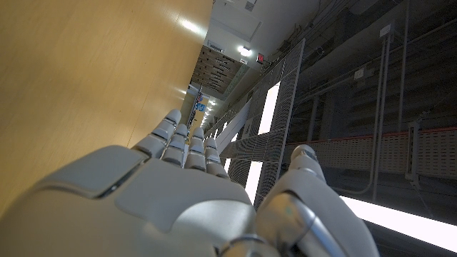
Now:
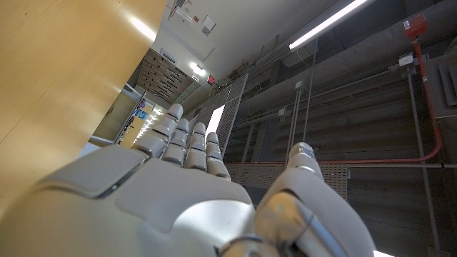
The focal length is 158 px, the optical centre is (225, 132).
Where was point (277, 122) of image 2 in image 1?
[351, 88]
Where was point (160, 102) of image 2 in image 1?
[213, 93]
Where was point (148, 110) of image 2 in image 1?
[205, 102]
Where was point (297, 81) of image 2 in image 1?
[382, 26]
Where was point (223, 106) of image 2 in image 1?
[278, 83]
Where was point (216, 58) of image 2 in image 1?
[264, 33]
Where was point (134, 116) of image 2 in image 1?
[195, 109]
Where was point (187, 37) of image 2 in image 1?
[230, 20]
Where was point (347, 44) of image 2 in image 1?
out of view
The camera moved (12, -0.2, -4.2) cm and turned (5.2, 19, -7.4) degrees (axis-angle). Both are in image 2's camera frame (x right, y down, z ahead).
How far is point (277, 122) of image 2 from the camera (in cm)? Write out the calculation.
In image 1: (351, 88)
Lens distortion: small
With the camera's turn undone = (351, 88) rotated by (-5.2, -19, 7.4) degrees = (283, 120)
Disparity in x = 283 − 277 = 6 px, too small to triangulate
Depth ≈ 416.5 cm
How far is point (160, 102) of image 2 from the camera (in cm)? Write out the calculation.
In image 1: (213, 93)
Lens distortion: small
With the camera's turn undone = (213, 93) rotated by (-5.2, -19, 7.4) degrees = (162, 101)
Disparity in x = 162 − 160 = 2 px, too small to triangulate
Depth ≈ 819.6 cm
